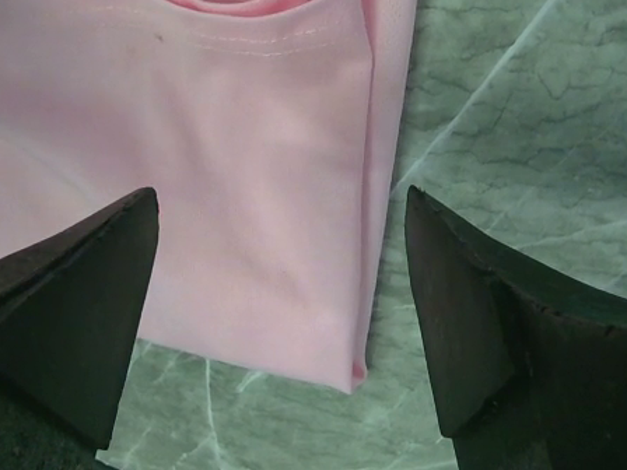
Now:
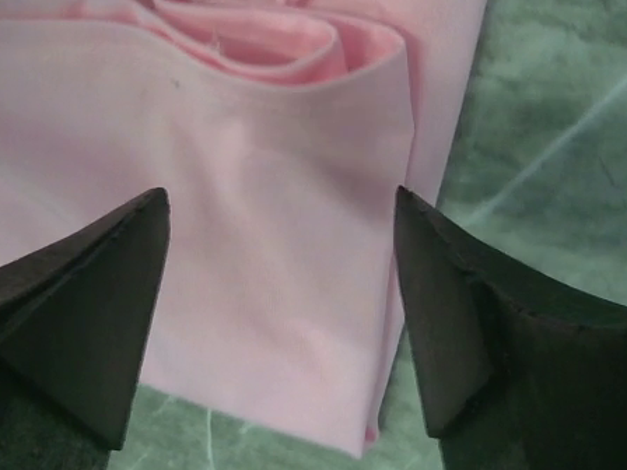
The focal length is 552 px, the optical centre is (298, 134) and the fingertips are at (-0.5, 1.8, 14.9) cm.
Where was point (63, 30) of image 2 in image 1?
out of view
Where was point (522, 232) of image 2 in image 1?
[479, 151]
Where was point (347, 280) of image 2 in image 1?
[324, 211]
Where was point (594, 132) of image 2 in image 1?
[530, 49]
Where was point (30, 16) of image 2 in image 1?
out of view
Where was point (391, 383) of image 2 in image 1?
[374, 320]
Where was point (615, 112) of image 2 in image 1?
[546, 29]
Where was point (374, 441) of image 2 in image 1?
[362, 378]
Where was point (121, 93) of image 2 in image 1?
[110, 50]
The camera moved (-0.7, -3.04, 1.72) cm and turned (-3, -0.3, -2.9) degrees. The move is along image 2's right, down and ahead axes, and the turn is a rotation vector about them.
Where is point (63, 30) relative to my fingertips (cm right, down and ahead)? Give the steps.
In image 1: out of view, so can't triangulate
Depth ≈ 17.2 cm
Right of the camera = (x - centre x) * depth / focal length = (63 - 298) * 17.2 / 552 = -7.3 cm
Down from the camera = (y - centre y) * depth / focal length = (30 - 134) * 17.2 / 552 = -3.2 cm
Offset = (right, down, depth) - fingertips = (-7.3, -3.2, 17.2) - (-0.5, 1.8, 14.9) = (-6.8, -5.0, 2.3) cm
Between the fingers? no
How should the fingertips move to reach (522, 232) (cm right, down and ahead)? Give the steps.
In image 1: (479, 151)
Lens distortion: small
Corrected for the turn = (479, 151) rotated by (3, 0.3, 2.9) degrees = (482, 131)
Parallax in y = 131 - 232 = -101 px
Pixels from centre = 131 - 134 = -3 px
Depth = (focal length * move down - pixels from centre * move ahead) / parallax = (552 * (-3.04) - (-3) * 1.72) / (-101) = (-1678.08 - (-5.16)) / (-101) = -1672.92 / (-101) = 16.6 cm
Right of the camera = (x - centre x) * depth / focal length = (522 - 298) * 16.6 / 552 = 6.7 cm
Down from the camera = (y - centre y) * depth / focal length = (232 - 134) * 16.6 / 552 = 2.9 cm
Offset = (right, down, depth) - fingertips = (6.7, 2.9, 16.6) - (-0.5, 1.8, 14.9) = (7.2, 1.1, 1.7) cm
Between the fingers? no
